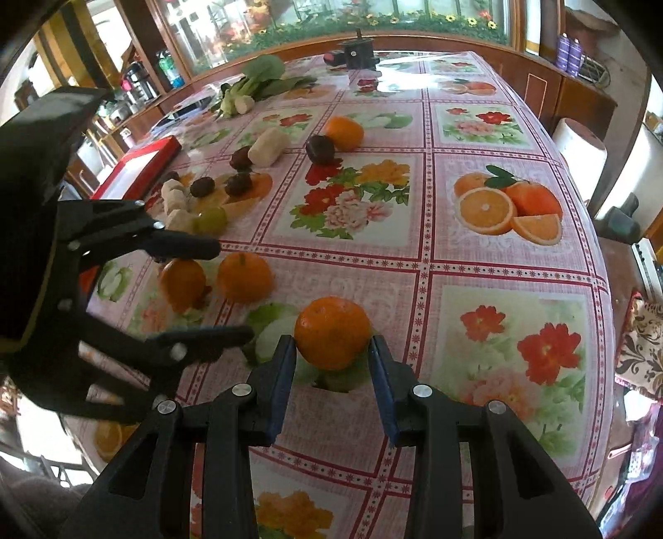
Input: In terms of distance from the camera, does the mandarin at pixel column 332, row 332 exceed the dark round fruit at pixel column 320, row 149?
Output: no
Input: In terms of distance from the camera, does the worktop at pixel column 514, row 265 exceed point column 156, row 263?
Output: no
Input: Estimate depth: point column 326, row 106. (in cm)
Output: 28.1 cm
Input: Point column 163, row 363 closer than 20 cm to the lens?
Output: yes
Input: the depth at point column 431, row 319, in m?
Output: 0.126 m
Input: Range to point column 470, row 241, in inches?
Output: 5.5 in
